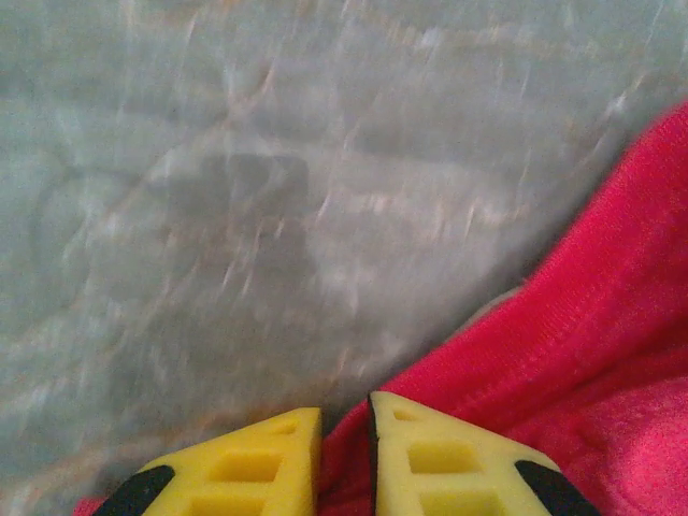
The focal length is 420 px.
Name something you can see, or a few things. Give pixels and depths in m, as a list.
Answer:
- red t-shirt (602, 355): 0.102 m

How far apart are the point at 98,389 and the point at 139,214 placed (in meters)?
0.04

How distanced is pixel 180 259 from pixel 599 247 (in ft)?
0.31

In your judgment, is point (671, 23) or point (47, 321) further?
point (671, 23)

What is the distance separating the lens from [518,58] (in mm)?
98

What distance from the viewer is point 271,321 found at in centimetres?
9.1

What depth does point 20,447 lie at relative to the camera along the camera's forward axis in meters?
0.08

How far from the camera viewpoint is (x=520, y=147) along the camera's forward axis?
100mm

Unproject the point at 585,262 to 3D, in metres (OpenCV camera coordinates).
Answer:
(0.059, 0.001, 0.100)

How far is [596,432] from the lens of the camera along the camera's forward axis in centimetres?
10.1

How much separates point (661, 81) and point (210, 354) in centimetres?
12.9

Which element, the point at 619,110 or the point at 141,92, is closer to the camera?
the point at 141,92

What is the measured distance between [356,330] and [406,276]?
0.02 metres

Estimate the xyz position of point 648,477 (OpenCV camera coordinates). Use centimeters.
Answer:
(7.4, 5.2, 10.0)

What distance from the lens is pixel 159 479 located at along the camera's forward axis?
0.201 ft

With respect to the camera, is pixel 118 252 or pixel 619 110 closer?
pixel 118 252

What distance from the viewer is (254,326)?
3.57 inches

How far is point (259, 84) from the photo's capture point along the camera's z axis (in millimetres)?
85
